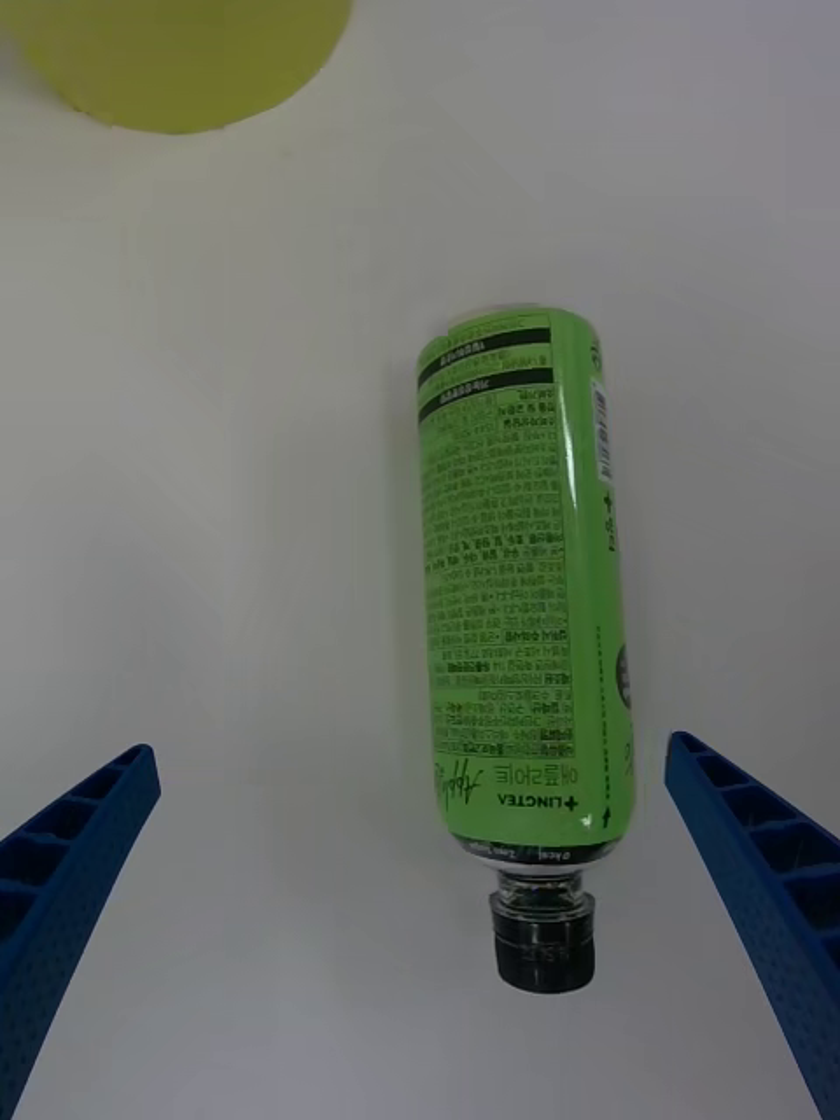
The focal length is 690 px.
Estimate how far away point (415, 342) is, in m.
0.273
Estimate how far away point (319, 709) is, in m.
0.252
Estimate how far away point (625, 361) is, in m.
0.267
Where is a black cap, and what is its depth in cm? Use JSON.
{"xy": [543, 935], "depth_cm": 19.8}
